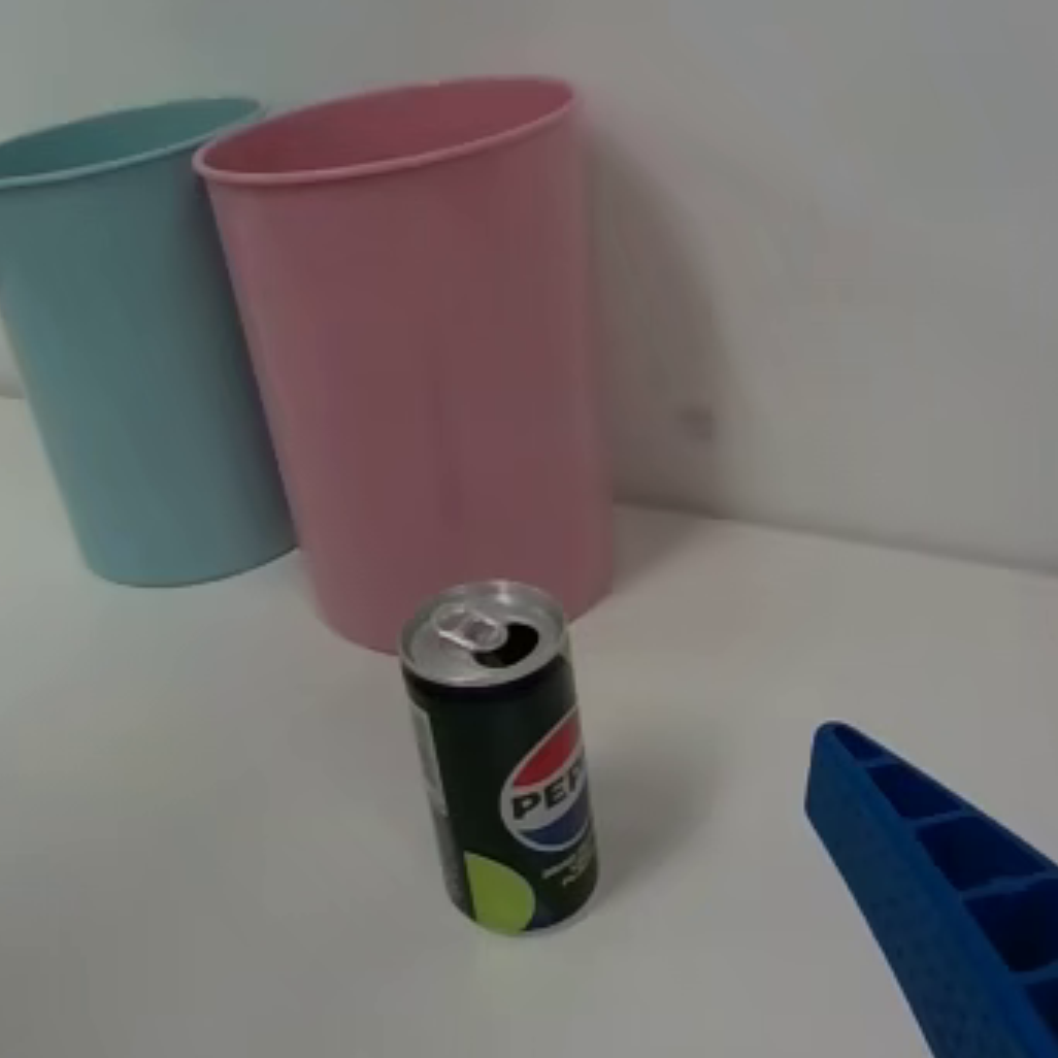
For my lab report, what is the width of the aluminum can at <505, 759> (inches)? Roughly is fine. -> Approximately 2 inches.
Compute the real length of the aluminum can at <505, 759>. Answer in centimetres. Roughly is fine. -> Approximately 11 centimetres.
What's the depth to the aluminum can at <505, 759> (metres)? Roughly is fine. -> Approximately 0.36 metres.
